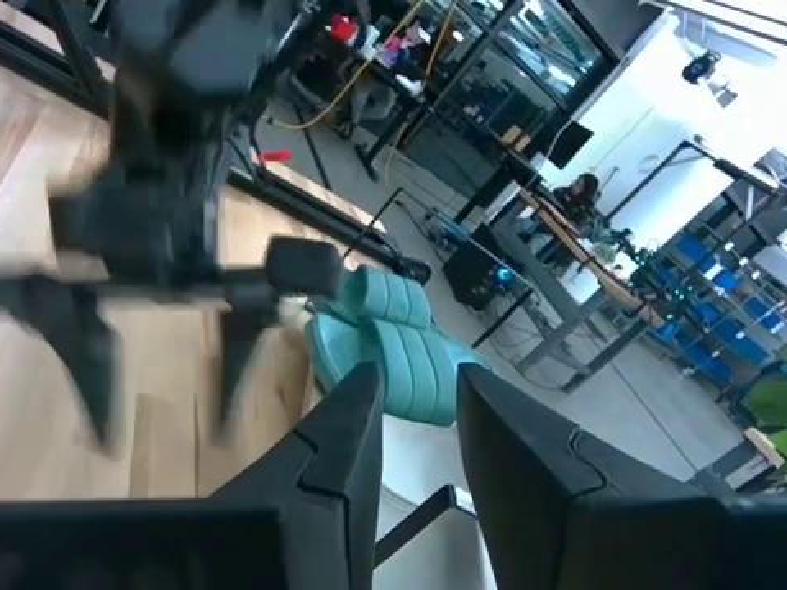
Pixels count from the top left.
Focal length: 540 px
How much farther forward along the gripper's pointing direction is the teal slide at [374, 326] than the fingertips? 0.350 m.
how far is the teal slide at [374, 326] off the gripper centerline, left or right? 0.017 m left.
